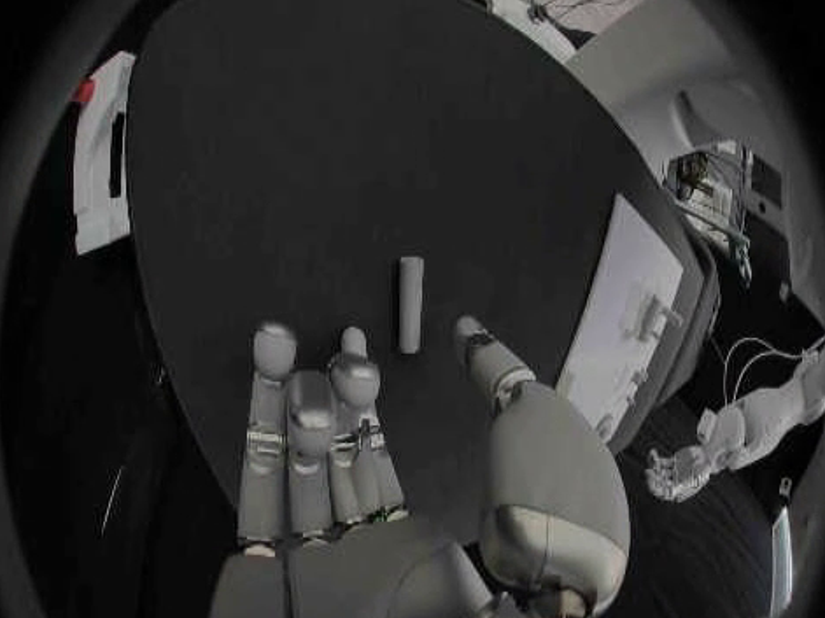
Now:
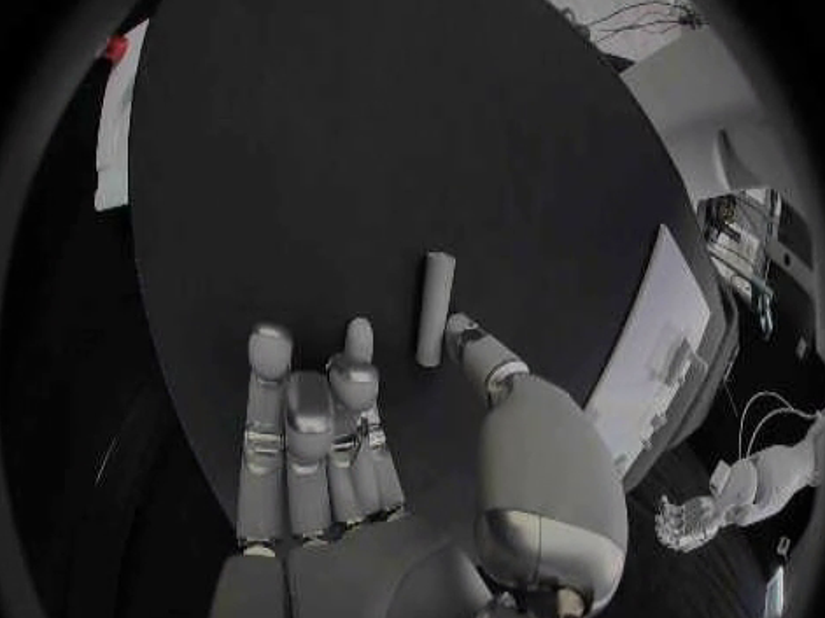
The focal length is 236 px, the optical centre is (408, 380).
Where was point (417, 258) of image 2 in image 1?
[391, 261]
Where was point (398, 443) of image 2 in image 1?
[390, 423]
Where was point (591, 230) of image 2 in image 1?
[549, 211]
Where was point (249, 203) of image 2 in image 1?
[244, 230]
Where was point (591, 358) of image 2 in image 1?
[561, 326]
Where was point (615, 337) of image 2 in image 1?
[583, 304]
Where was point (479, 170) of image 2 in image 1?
[440, 176]
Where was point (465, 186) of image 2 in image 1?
[429, 192]
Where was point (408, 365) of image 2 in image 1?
[394, 354]
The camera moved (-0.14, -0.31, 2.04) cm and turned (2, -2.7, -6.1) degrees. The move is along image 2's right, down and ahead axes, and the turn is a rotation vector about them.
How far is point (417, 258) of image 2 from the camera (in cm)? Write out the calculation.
In image 1: (391, 261)
Lens distortion: too large to triangulate
Estimated depth ≈ 11.0 cm
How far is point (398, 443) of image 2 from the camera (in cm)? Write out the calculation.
In image 1: (390, 423)
Lens distortion: too large to triangulate
Estimated depth ≈ 16.5 cm
